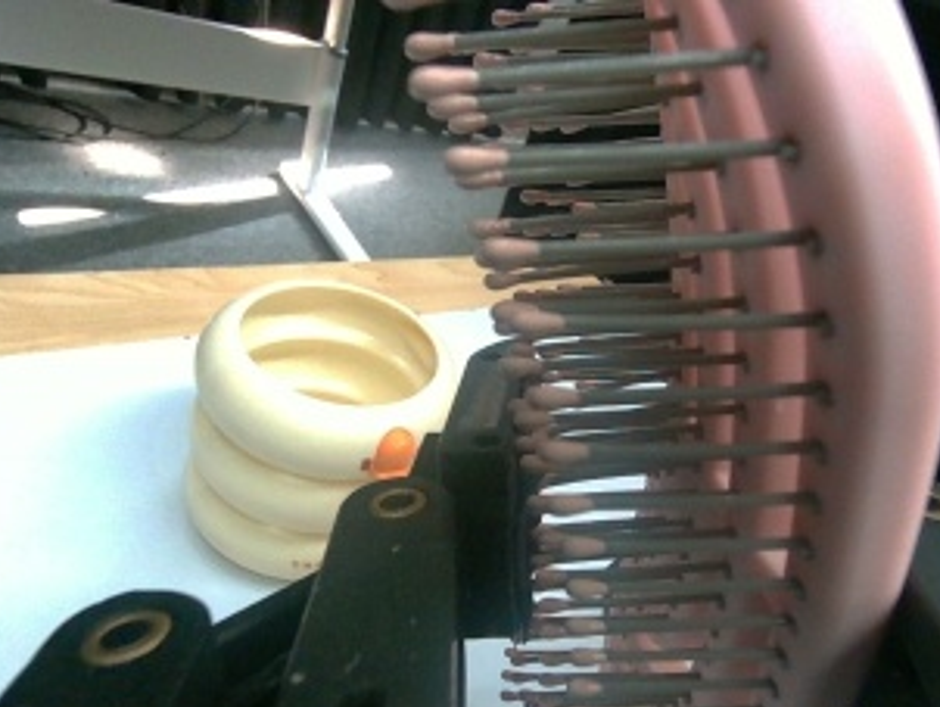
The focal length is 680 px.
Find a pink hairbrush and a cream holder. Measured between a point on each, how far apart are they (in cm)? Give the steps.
Pink hairbrush: at (776, 412), depth ≈ 6.2 cm
Cream holder: at (325, 369), depth ≈ 30.8 cm
Difference in the image plane ≈ 12.7 cm
Depth difference = 30.8 - 6.2 = 24.6 cm
Straight-line distance = √(difference in the image plane² + depth difference²) = √(12.7² + 24.6²) = 27.7 cm
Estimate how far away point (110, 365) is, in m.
0.343
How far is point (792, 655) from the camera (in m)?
0.069
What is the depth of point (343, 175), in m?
2.022
